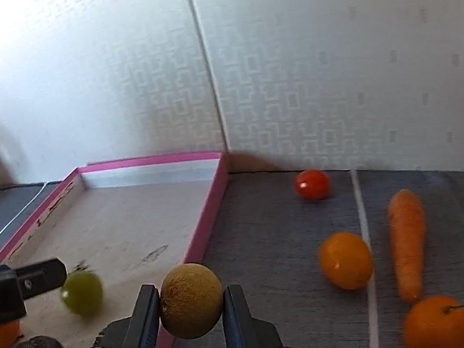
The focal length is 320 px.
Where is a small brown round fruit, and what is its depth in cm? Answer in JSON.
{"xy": [192, 292], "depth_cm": 10.9}
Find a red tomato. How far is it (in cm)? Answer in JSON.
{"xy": [312, 184], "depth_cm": 25.5}
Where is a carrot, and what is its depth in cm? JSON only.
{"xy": [405, 212], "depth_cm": 19.0}
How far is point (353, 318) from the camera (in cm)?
16.9
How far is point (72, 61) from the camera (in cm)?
30.4
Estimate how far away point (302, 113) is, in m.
0.27
